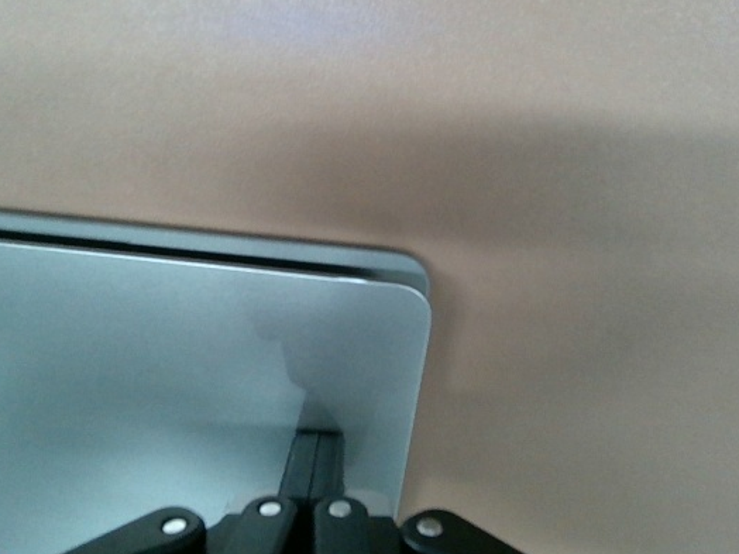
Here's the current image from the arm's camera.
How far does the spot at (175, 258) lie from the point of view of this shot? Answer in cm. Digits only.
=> 15.2
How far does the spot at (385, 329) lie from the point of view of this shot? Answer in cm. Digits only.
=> 16.1
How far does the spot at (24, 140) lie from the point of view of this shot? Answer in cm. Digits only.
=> 15.0
